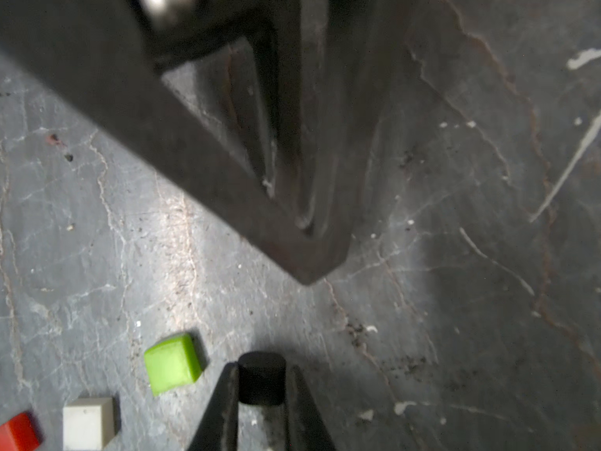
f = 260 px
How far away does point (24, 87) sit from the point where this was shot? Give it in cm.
Around 11.0 cm.
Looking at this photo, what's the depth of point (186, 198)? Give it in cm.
Its depth is about 10.7 cm.
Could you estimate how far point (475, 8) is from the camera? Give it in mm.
Point (475, 8) sits about 112 mm away.
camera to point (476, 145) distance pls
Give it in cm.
Maybe 10.9 cm.
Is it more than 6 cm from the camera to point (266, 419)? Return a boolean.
True
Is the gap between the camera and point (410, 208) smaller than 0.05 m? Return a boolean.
False
